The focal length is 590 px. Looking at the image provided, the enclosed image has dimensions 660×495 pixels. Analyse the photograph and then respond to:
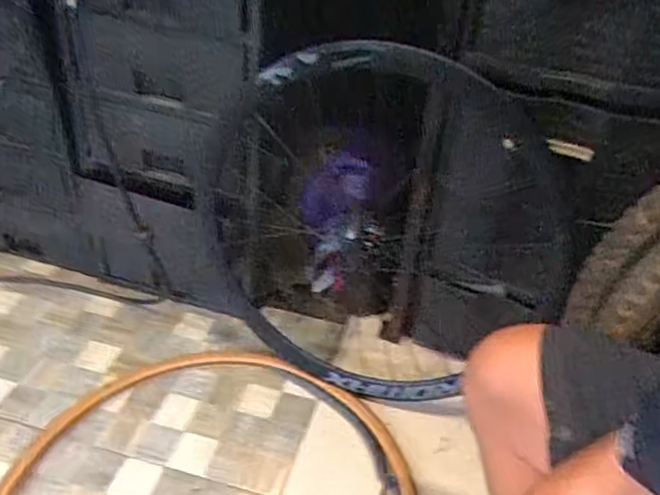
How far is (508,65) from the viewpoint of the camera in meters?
0.868

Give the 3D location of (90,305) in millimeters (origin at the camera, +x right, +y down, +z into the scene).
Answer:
(-499, 122, 1268)

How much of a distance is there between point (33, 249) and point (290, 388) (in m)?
0.687

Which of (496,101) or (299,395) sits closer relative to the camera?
(496,101)

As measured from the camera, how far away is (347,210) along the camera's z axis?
1.147 metres

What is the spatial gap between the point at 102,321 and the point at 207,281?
0.223 meters

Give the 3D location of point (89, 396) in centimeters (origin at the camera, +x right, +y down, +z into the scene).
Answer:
(-43.1, 26.8, 108.9)

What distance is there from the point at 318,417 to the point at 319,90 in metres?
0.573

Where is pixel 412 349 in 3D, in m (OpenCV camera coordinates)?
(0.169, 0.209, 1.196)

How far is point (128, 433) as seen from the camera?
3.408 feet

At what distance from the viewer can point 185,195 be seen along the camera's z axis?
3.575 feet

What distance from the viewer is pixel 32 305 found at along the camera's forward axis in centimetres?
125.1

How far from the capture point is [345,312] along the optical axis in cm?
131.9

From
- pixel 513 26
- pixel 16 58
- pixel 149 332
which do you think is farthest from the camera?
pixel 149 332

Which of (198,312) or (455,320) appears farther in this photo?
(198,312)

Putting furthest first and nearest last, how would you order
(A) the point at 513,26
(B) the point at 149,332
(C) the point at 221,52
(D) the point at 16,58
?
(B) the point at 149,332, (D) the point at 16,58, (C) the point at 221,52, (A) the point at 513,26

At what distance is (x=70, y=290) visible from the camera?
4.259 feet

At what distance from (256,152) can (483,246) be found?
433 mm

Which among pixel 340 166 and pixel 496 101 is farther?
pixel 340 166

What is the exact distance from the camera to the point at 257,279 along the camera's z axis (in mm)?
1223

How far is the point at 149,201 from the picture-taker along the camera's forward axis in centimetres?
111.1

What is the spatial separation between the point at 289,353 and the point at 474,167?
1.654ft

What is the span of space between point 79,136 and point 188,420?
54.4 cm
